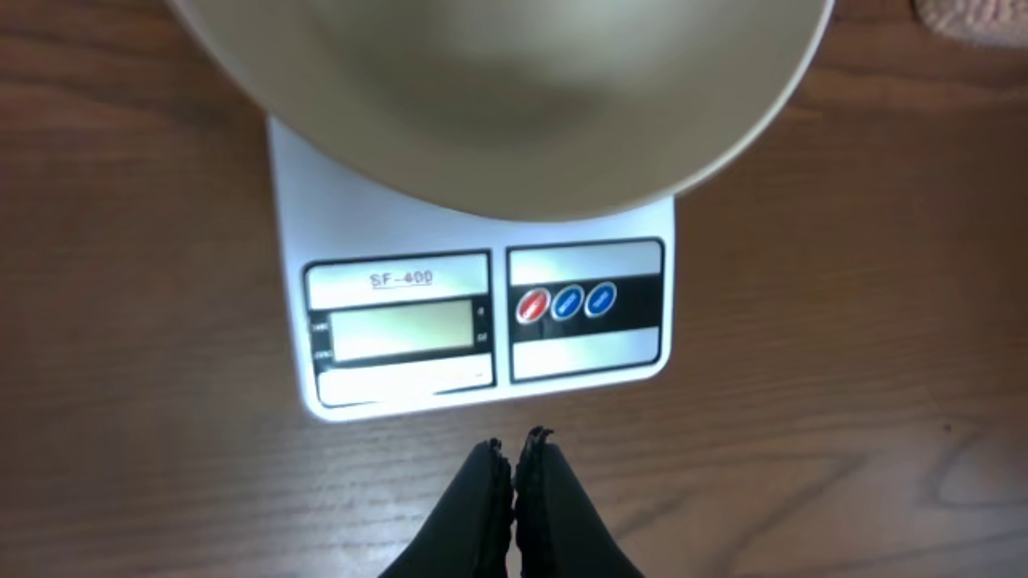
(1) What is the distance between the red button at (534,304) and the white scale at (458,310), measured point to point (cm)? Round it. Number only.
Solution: 3
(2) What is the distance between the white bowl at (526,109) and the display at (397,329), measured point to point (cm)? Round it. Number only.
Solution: 9
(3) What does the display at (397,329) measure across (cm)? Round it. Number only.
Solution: 2
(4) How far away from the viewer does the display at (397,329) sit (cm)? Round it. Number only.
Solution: 19
